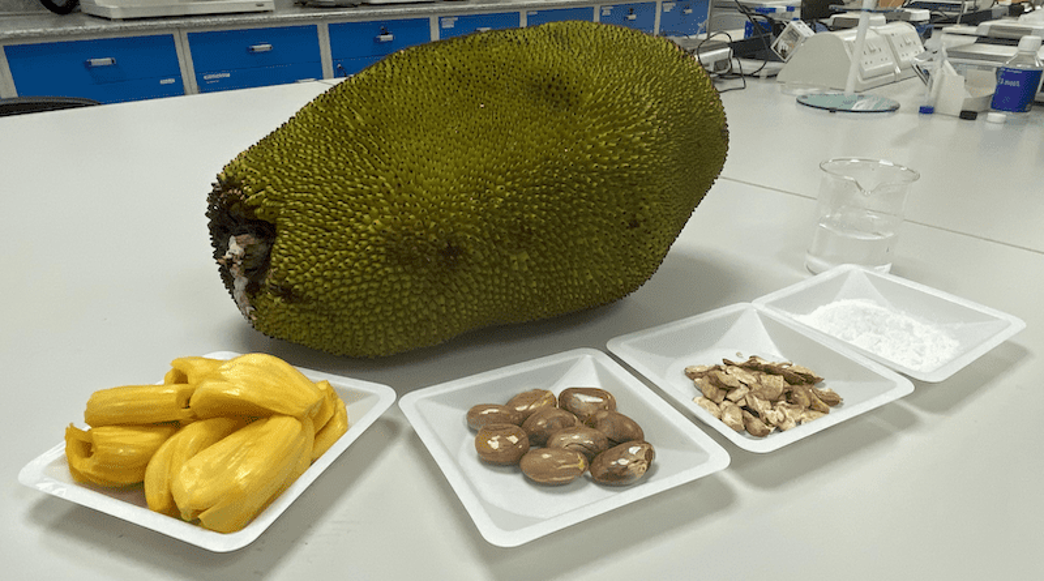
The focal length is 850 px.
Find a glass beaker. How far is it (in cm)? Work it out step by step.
Position in the image: (859, 213)
Endpoints: (817, 273), (884, 161)
Size in pixels = sqrt((884 - 817)**2 + (273 - 161)**2) = 131 px
True size ~ 10.2 cm
Distance from the camera = focal length * true size / size in pixels = 850 * 10.2 / 131 = 66.2 cm
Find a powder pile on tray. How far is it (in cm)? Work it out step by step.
Position in the image: (885, 333)
Endpoints: (795, 316), (955, 353)
Size in pixels = sqrt((955 - 795)**2 + (353 - 316)**2) = 164 px
True size ~ 10.6 cm
Distance from the camera = focal length * true size / size in pixels = 850 * 10.6 / 164 = 54.9 cm
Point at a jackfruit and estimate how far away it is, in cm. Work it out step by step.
Position in the image: (470, 187)
Endpoints: (219, 265), (721, 109)
Size in pixels = sqrt((721 - 219)**2 + (265 - 109)**2) = 526 px
True size ~ 30.0 cm
Distance from the camera = focal length * true size / size in pixels = 850 * 30.0 / 526 = 48.5 cm
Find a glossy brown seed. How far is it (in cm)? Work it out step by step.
Position in the image: (553, 465)
Endpoints: (518, 465), (586, 465)
Size in pixels = 586 - 518 = 68 px
True size ~ 3.4 cm
Distance from the camera = focal length * true size / size in pixels = 850 * 3.4 / 68 = 42.5 cm
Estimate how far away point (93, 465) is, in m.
0.39
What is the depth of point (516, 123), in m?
0.49
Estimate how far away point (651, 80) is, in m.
0.53
